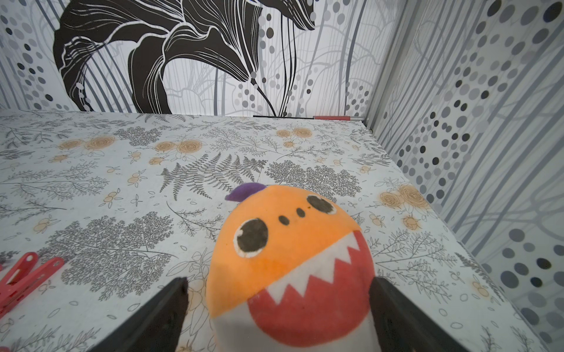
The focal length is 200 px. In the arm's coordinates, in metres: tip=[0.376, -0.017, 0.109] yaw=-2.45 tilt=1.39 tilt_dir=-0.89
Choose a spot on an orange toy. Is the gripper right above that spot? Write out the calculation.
Orange toy: pixel (274, 243)
Spot straight below the gripper: (279, 294)
Gap right in the image ≈ -0.004 m
Gap up in the image ≈ 0.022 m
Image right, in the arm's axes = (cos(yaw), sin(yaw)) = (cos(-2.45), sin(-2.45)) = (-0.770, -0.638)
Image up, in the arm's axes = (-sin(yaw), cos(yaw)) = (0.638, -0.770)
Move = gap right × image right + gap up × image up = -0.004 × (-0.770, -0.638) + 0.022 × (0.638, -0.770) = (0.017, -0.014) m
Goal = tip + move = (0.376, -0.017) + (0.017, -0.014) = (0.393, -0.031) m
Distance to move = √(0.017² + (-0.014)²) = 0.022 m
Lined up (within 0.02 m)? 0.022 ≥ 0.02, so no
